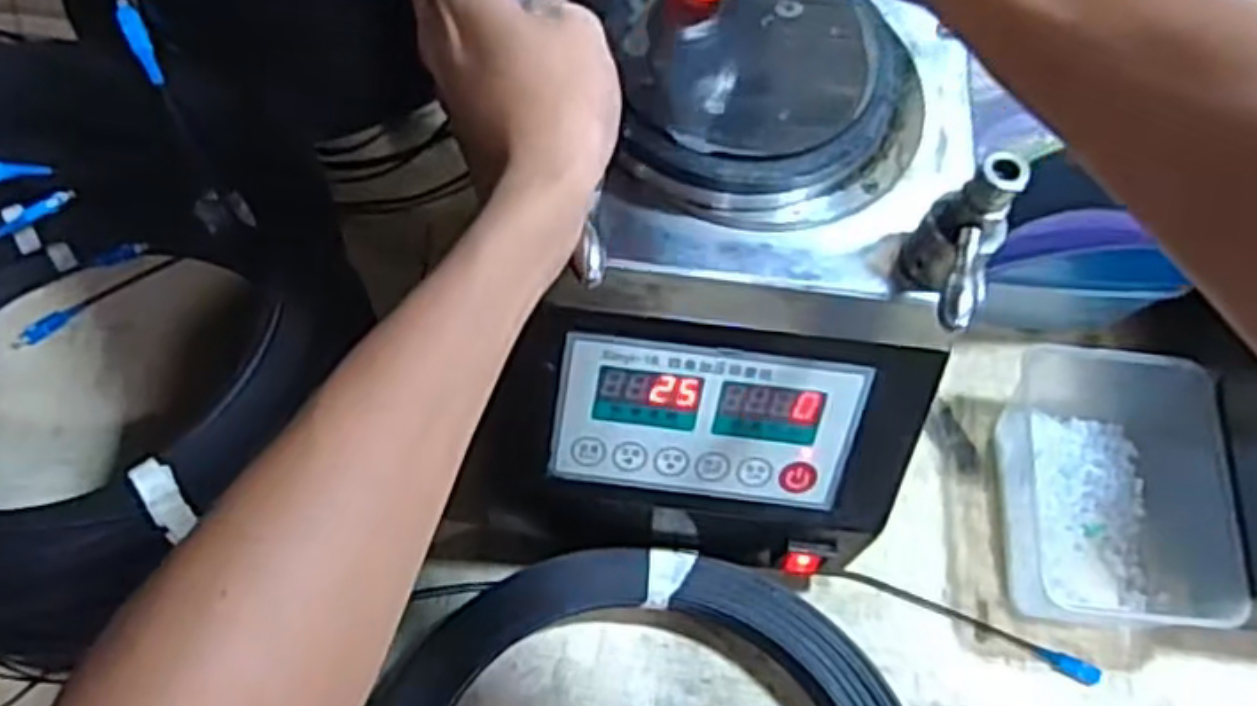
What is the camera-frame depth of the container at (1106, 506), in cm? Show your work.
Opposite edges: (1117, 351), (1117, 628)
Actual size across the line of sight ≈ 17.4 cm
Apparent size = 628 - 351 = 277 px
Focal length ≈ 1040 px
Depth = focal length * actual size / apparent size = 1040 * 17.4 / 277 = 65.3 cm
